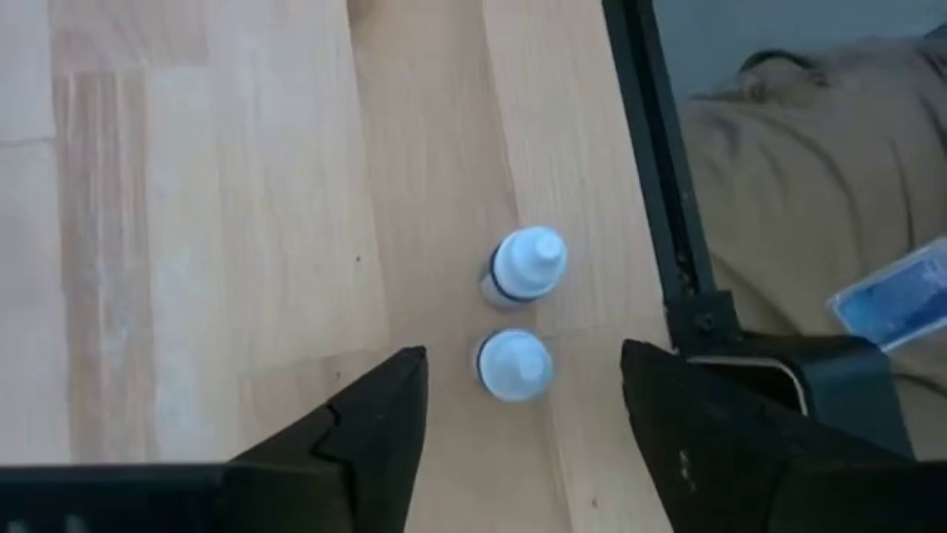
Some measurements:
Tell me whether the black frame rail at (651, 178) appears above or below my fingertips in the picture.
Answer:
above
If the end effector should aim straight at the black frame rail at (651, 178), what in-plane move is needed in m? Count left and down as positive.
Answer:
(-0.050, -0.029)
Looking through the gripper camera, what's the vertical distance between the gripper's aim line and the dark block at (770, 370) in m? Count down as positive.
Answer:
0.007
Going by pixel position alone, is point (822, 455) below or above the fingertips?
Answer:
below
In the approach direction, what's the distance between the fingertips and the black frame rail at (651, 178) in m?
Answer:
0.071
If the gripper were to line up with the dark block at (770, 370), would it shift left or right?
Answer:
right
